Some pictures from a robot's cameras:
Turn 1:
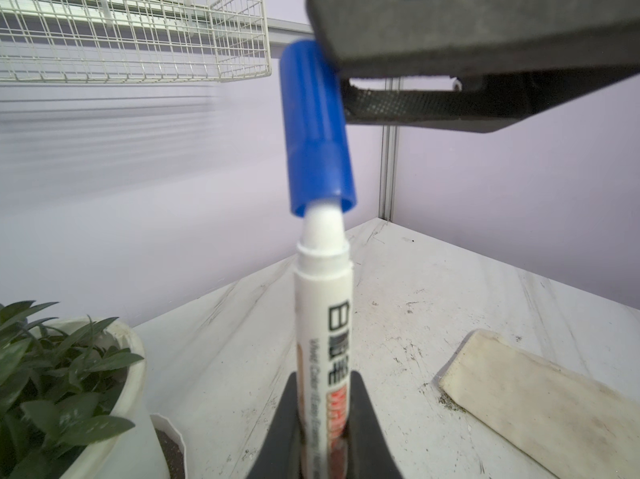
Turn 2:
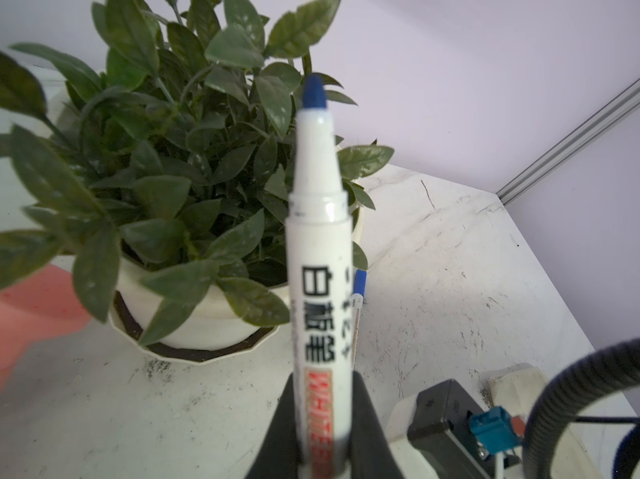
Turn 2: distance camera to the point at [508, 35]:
38.7 centimetres
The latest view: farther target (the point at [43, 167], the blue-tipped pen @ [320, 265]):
the point at [43, 167]
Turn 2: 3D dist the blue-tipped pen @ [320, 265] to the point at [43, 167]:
7.8 centimetres
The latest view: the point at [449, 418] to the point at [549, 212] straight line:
69.8 centimetres
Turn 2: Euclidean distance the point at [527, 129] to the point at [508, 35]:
22.3 centimetres
